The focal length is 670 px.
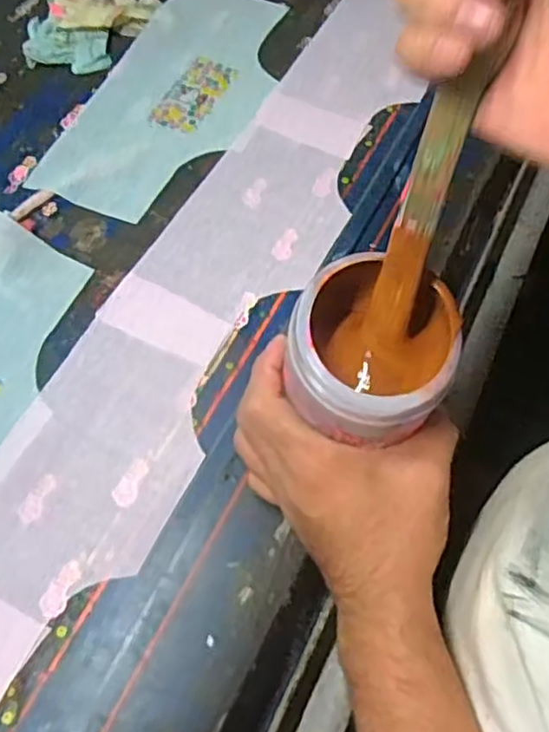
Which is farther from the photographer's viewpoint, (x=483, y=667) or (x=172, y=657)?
(x=172, y=657)

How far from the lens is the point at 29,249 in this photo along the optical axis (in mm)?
559

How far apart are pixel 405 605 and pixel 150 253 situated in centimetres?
34.2

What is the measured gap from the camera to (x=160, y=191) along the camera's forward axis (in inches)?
23.51

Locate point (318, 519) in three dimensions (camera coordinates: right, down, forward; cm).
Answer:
(2.5, 8.2, 39.0)

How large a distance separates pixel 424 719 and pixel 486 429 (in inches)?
12.21

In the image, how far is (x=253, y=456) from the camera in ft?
1.406

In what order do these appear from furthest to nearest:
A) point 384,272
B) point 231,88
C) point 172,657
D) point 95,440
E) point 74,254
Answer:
1. point 231,88
2. point 74,254
3. point 95,440
4. point 172,657
5. point 384,272

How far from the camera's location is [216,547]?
1.548 feet

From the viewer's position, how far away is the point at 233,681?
0.444 m

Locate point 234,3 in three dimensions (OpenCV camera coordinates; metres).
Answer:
(-0.045, -0.408, 0.705)

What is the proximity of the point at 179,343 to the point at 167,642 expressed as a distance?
0.668ft

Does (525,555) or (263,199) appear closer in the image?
(525,555)

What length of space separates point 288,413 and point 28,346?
0.819 ft

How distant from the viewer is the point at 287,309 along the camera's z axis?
0.540m

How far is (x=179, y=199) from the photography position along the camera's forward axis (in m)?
0.591

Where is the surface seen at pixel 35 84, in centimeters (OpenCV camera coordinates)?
(-24.4, -28.8, 65.8)

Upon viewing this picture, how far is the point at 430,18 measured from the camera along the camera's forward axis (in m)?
0.254

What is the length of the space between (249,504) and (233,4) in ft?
1.789

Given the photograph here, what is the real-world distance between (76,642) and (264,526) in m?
0.134

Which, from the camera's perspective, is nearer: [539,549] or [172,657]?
[539,549]

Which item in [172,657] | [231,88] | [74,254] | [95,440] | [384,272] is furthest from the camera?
[231,88]

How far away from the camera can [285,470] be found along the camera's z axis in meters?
0.393
